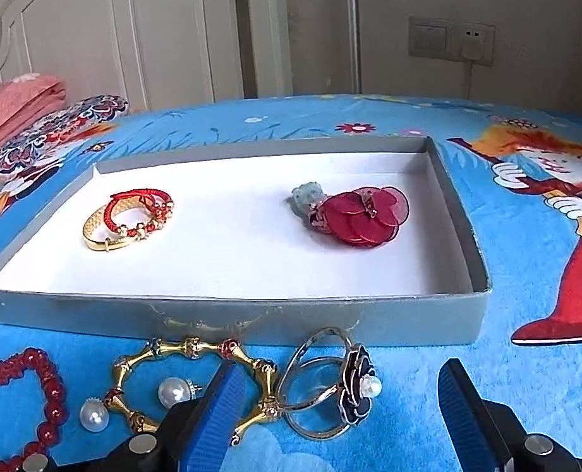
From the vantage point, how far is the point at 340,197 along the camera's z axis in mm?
224

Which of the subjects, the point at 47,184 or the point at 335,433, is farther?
the point at 47,184

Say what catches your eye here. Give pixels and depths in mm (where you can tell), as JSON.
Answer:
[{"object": "grey cardboard tray", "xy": [238, 313], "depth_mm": 159}, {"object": "silver flower ring", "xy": [333, 392]}]

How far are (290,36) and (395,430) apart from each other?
2.879 feet

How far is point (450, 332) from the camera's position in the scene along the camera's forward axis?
15.3 cm

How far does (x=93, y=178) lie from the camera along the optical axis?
327 mm

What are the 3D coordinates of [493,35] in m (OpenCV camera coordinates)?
(0.393, -0.422, 0.640)

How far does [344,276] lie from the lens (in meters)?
0.204

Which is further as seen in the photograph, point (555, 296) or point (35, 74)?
point (35, 74)

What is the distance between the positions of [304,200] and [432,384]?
0.144 m

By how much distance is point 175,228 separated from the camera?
0.265 metres

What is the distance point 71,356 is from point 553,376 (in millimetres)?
241

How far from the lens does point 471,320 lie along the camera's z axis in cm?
14.7

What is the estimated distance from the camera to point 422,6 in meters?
0.673

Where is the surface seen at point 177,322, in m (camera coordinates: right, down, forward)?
(-0.053, 0.038, 0.170)

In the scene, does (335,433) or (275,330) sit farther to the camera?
(275,330)

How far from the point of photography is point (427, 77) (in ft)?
2.465

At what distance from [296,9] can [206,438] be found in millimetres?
900
